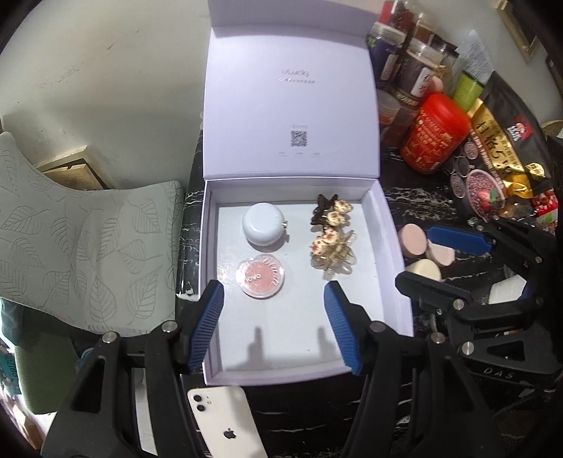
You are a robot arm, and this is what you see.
Question: If someone who confuses left with right were asked to point at the object on the left here, which would they point at, the red canister or the pink round compact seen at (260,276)?
Answer: The red canister.

Question: To make the red canister's bounding box enclose the pink round compact as well, do you extend it on the right or left side?
Answer: Left.

Question: Pushing a blind up over this picture from the bottom, which disappears first: the pink round compact or the red canister?
Answer: The pink round compact.

